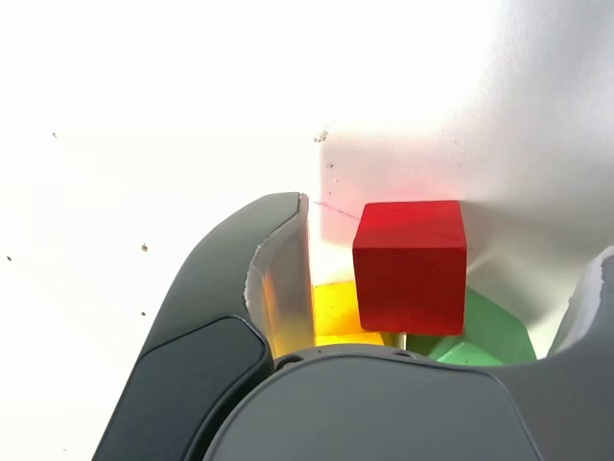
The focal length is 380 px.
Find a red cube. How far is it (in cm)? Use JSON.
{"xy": [410, 265], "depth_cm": 13.4}
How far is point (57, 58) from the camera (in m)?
0.178
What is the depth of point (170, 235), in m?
0.214
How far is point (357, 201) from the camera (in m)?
0.172
